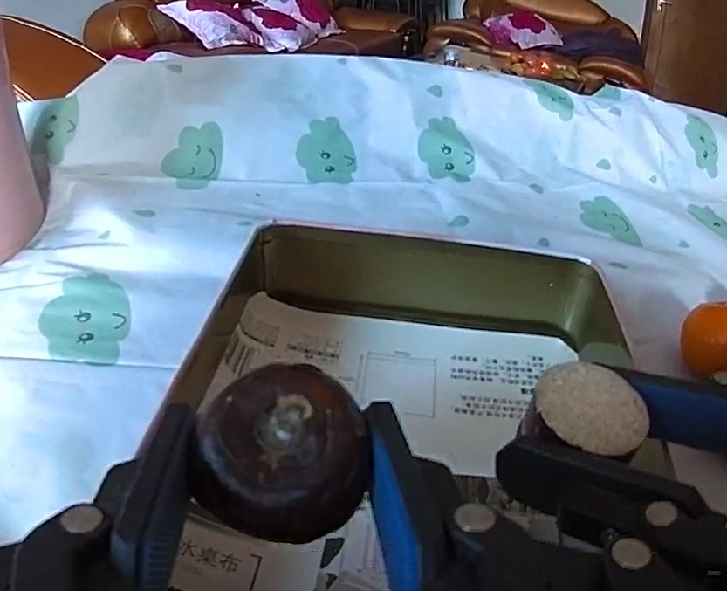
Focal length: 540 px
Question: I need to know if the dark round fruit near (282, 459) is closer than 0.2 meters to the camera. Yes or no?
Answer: yes

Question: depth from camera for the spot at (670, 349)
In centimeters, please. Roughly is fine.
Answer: about 24 centimeters

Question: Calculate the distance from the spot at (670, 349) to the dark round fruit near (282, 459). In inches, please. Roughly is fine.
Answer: about 9 inches

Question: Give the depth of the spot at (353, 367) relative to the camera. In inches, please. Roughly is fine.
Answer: about 9 inches

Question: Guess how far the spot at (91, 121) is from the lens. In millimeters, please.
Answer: about 347 millimeters

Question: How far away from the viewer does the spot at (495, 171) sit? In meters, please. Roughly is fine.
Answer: about 0.39 meters

